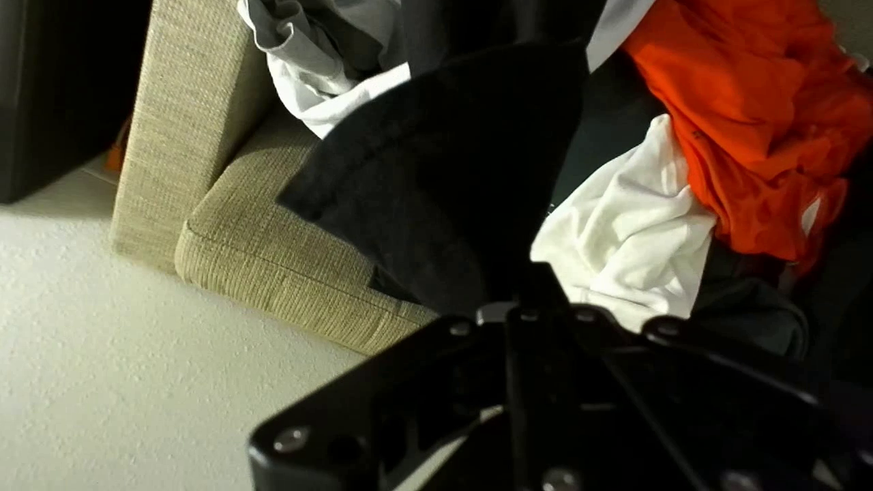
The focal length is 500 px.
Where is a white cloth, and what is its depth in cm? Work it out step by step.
Position in the image: (623, 239)
Opposite edges: (590, 177), (697, 293)
Size in pixels = sqrt((697 - 590)**2 + (293 - 177)**2) = 158 px
True size ~ 16.7 cm
Depth = focal length * true size / size in pixels = 500 * 16.7 / 158 = 52.8 cm
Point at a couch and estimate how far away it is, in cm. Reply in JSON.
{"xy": [219, 147], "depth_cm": 65.9}
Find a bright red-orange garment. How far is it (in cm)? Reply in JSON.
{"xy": [759, 86], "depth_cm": 50.7}
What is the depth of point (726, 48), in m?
0.492
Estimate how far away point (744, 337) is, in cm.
58.7
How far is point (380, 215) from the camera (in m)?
0.161
